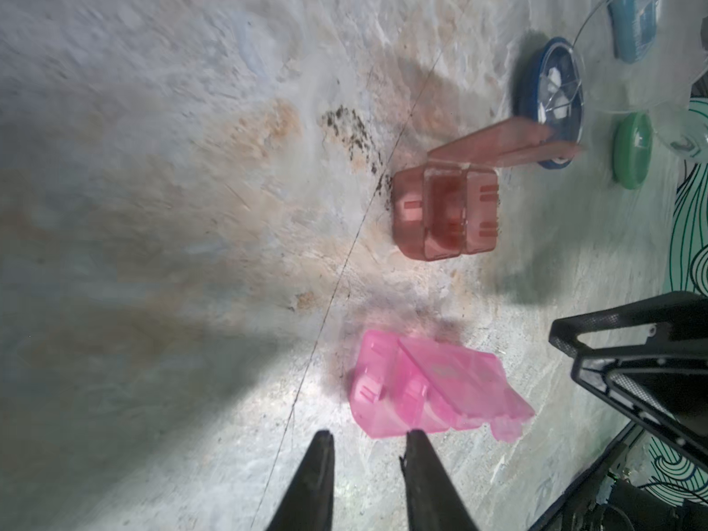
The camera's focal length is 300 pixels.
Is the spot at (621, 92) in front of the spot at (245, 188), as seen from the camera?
No

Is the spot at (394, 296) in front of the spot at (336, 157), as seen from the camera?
No

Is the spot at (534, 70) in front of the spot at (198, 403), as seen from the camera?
No

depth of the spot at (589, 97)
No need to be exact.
25cm

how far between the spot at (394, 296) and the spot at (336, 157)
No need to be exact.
7cm

